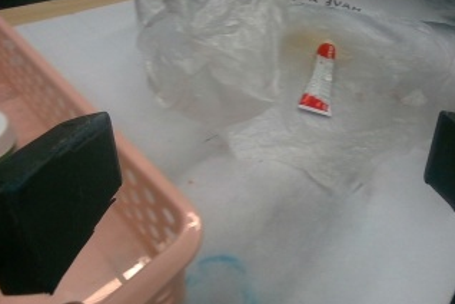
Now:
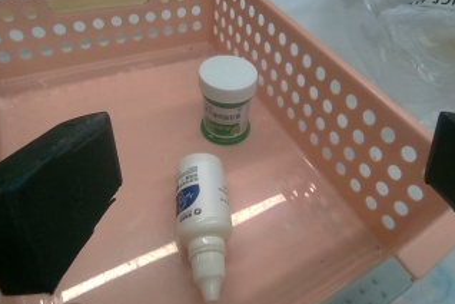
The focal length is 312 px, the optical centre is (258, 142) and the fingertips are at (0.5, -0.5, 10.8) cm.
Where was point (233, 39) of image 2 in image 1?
[18, 82]
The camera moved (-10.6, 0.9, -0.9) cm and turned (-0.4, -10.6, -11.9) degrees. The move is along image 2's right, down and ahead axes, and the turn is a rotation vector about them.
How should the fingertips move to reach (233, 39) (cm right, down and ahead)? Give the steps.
In image 1: (18, 82)
Lens distortion: small
Without the rotation = (18, 82) rotated by (0.4, 10.6, 11.9) degrees = (114, 49)
Shift in x = 114 - 233 = -119 px
Pixels from centre = 114 - 258 = -144 px
Depth = (focal length * move right - pixels from centre * move ahead) / shift = (312 * (-10.6) - (-144) * (-0.9)) / (-119) = (-3307.2 - 129.6) / (-119) = -3436.8 / (-119) = 28.9 cm
Right of the camera = (x - centre x) * depth / focal length = (233 - 258) * 28.9 / 312 = -2.3 cm
Down from the camera = (y - centre y) * depth / focal length = (39 - 142) * 28.9 / 312 = -9.5 cm
Offset = (right, down, depth) - fingertips = (-2.3, -9.5, 28.9) - (0.5, -0.5, 10.8) = (-2.8, -9.0, 18.1) cm
Would closing now pinch that exact spot? no
